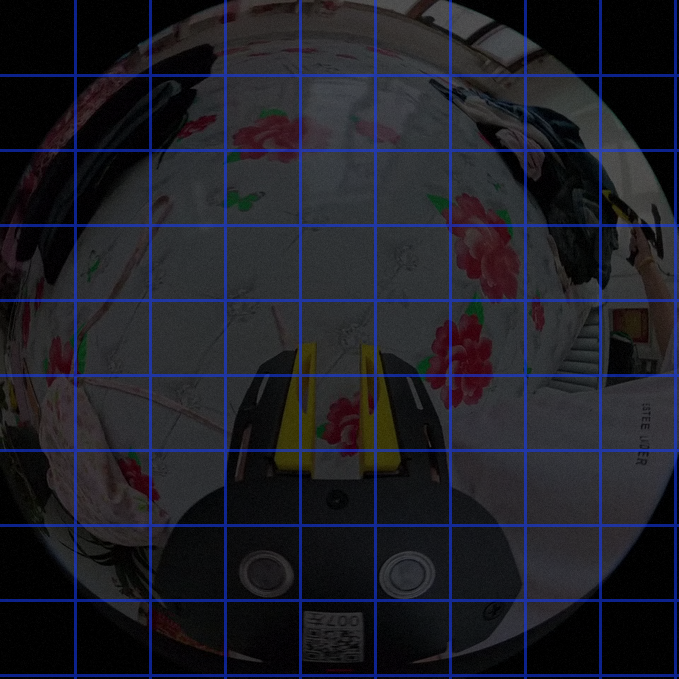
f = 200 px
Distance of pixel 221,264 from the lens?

0.224 m

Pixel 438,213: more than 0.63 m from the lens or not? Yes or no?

no

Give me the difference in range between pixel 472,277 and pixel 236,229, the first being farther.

0.086 m

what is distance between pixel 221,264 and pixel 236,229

0.056 m

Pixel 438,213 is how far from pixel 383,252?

0.164 m

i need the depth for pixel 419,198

0.290 m

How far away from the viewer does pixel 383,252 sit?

0.273 m

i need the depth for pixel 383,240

0.273 m

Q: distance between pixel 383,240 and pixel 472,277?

0.188 m

